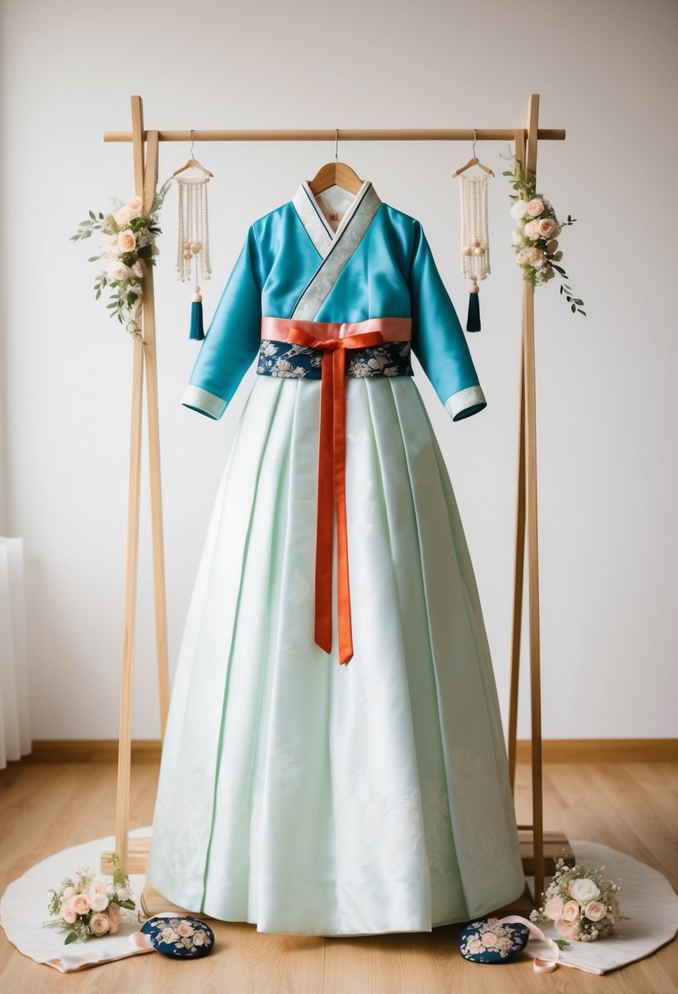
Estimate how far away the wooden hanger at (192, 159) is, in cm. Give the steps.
Edges: (189, 129), (210, 178)
Physical size across the line of sight ≈ 13.2 cm
Apparent size = sqrt((210 - 189)^2 + (178 - 129)^2) = 53 px
Focal length ≈ 1000 px
Depth = focal length * physical size / apparent size = 1000 * 13.2 / 53 = 249.1 cm
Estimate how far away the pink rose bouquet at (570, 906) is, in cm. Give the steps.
Edges: (529, 917), (620, 916)
Physical size across the line of sight ≈ 21.0 cm
Apparent size = sqrt((620 - 529)^2 + (917 - 916)^2) = 91 px
Depth = focal length * physical size / apparent size = 1000 * 21.0 / 91 = 230.8 cm
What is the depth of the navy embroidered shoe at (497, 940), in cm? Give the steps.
Edges: (458, 940), (528, 940)
Physical size across the line of sight ≈ 15.7 cm
Apparent size = 528 - 458 = 70 px
Depth = focal length * physical size / apparent size = 1000 * 15.7 / 70 = 224.3 cm
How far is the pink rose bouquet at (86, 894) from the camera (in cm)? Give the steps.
Edges: (44, 925), (130, 888)
Physical size across the line of sight ≈ 21.9 cm
Apparent size = sqrt((130 - 44)^2 + (925 - 888)^2) = 94 px
Depth = focal length * physical size / apparent size = 1000 * 21.9 / 94 = 233.0 cm
